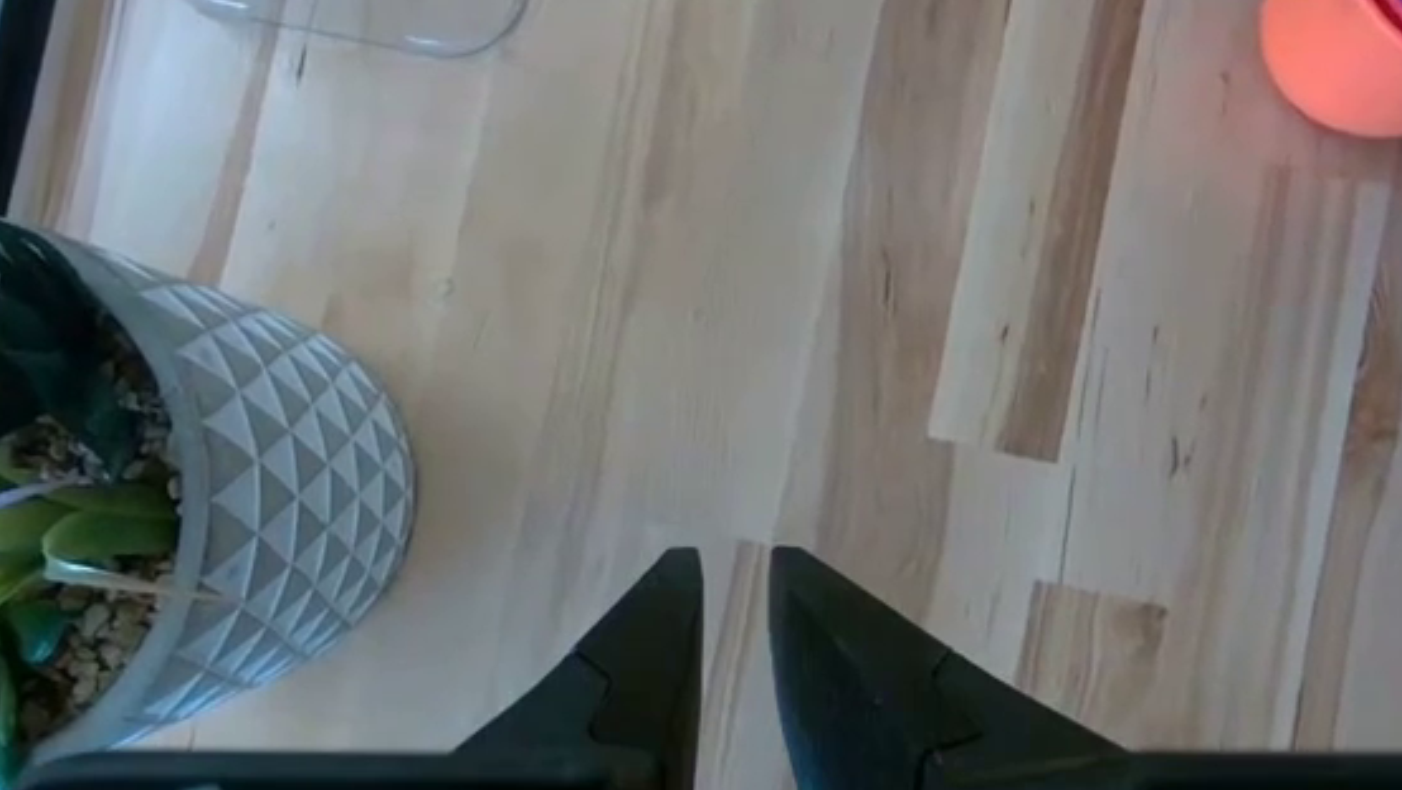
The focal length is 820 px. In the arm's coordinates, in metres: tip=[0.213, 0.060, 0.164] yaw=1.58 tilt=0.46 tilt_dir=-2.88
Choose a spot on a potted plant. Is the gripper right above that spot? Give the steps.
Potted plant: pixel (130, 553)
Where the gripper would land: (761, 548)
Gap right in the picture ≈ -0.135 m
Gap up in the picture ≈ 0.003 m
Picture right, in the arm's axes = (cos(yaw), sin(yaw)) = (cos(1.58), sin(1.58)) = (-0.009, 1.000)
Picture up, in the arm's axes = (-sin(yaw), cos(yaw)) = (-1.000, -0.009)
Move = gap right × picture right + gap up × picture up = -0.135 × (-0.009, 1.000) + 0.003 × (-1.000, -0.009) = (-0.002, -0.135) m
Target = tip + move = (0.213, 0.060) + (-0.002, -0.135) = (0.211, -0.075) m
Length of the move = √((-0.002)² + (-0.135)²) = 0.135 m
Lined up (within 0.02 m)? 0.135 ≥ 0.02, so no
